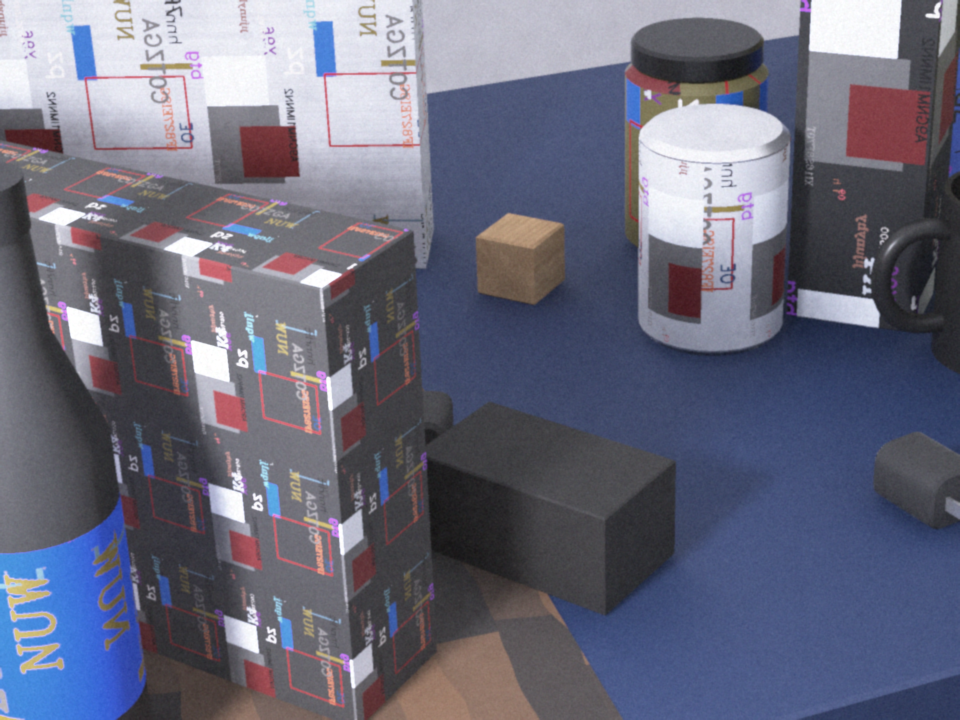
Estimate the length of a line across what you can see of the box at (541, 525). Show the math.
Physical size: about 6.9 cm
Edges: (523, 584), (572, 428)
Size in pixels = sqrt((572 - 523)^2 + (584 - 428)^2) = 164 px
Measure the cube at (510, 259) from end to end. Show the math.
Physical size: about 4.8 cm
Edges: (477, 259), (564, 259)
Size in pixels = 564 - 477 = 87 px
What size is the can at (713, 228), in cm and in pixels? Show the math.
Physical size: about 12.7 cm
Edges: (713, 355), (714, 104)
Size in pixels = sqrt((714 - 713)^2 + (355 - 104)^2) = 251 px
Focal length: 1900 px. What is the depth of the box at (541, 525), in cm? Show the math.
Depth = focal length * physical size / size in pixels = 1900 * 6.9 / 164 = 79.9 cm
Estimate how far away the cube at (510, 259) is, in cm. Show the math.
Depth = focal length * physical size / size in pixels = 1900 * 4.8 / 87 = 104.8 cm
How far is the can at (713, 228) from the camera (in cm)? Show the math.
Depth = focal length * physical size / size in pixels = 1900 * 12.7 / 251 = 96.1 cm
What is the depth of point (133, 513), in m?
0.717
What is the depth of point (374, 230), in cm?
65.8
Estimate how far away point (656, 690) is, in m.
0.716
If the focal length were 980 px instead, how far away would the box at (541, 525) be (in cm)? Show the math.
Depth = focal length * physical size / size in pixels = 980 * 6.9 / 164 = 41.2 cm
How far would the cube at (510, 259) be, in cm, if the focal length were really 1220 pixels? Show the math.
Depth = focal length * physical size / size in pixels = 1220 * 4.8 / 87 = 67.3 cm
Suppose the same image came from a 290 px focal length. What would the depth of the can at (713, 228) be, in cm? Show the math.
Depth = focal length * physical size / size in pixels = 290 * 12.7 / 251 = 14.7 cm
